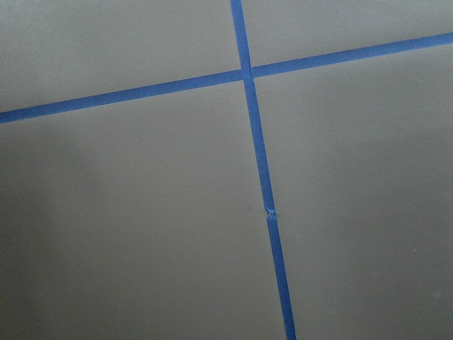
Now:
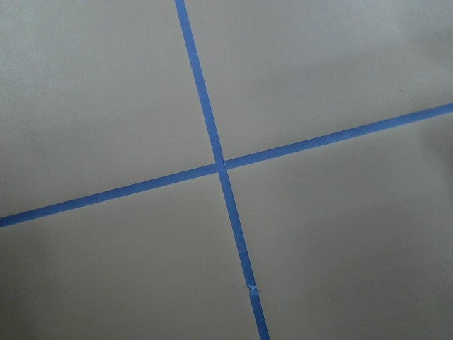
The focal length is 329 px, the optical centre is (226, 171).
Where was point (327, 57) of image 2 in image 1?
out of view
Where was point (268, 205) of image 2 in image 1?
[296, 122]
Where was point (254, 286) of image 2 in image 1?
[273, 210]
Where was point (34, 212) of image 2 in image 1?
[30, 110]
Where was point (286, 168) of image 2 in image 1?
[321, 81]
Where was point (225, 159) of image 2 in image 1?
[253, 65]
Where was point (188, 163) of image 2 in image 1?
[210, 67]
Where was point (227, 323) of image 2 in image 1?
[240, 247]
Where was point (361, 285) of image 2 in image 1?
[388, 217]
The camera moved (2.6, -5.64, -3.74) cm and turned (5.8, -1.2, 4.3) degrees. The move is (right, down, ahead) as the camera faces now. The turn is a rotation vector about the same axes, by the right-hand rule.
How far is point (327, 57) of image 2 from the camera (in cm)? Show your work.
Same point in image 1: out of view, so can't triangulate
Depth by eye ≈ 35.4 cm
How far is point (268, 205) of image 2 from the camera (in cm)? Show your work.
Same point in image 1: (296, 122)
Lens distortion: small
Corrected for the turn = (296, 122) rotated by (-5.8, 1.2, -4.3) degrees = (300, 150)
Parallax in y = 150 - 205 = -55 px
Pixels from centre = 150 - 171 = -21 px
Depth = (focal length * move down - pixels from centre * move ahead) / parallax = (329 * (-5.64) - (-21) * (-3.74)) / (-55) = (-1855.56 - 78.54) / (-55) = -1934.1 / (-55) = 35.2 cm
